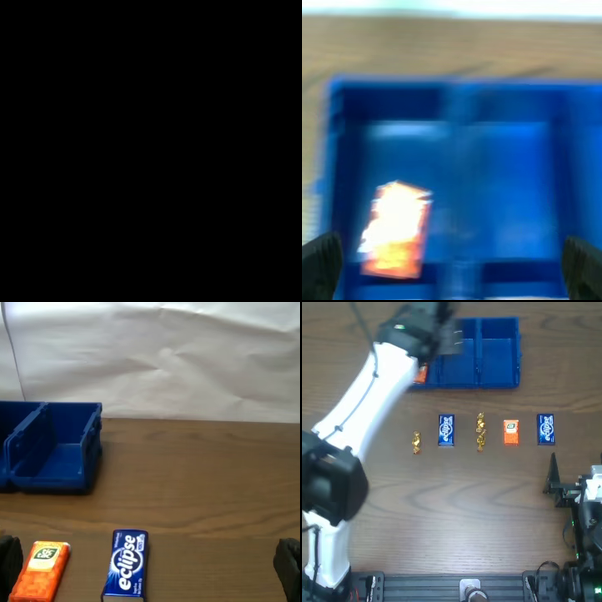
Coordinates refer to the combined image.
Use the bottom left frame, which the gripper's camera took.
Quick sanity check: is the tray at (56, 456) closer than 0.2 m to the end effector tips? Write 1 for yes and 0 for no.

0

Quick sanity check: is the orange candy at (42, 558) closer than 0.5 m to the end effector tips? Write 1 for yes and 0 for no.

1

